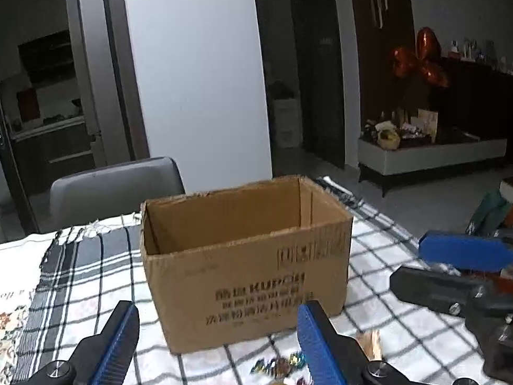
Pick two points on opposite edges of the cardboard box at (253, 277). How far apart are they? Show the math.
True size ≈ 20.4 cm
Edge pixels: (238, 187), (263, 335)
Size in the image = √((263 - 238)² + (335 - 187)²) = 150 px
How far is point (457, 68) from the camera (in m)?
2.151
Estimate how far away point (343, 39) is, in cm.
231.2
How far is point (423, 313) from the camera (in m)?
0.375
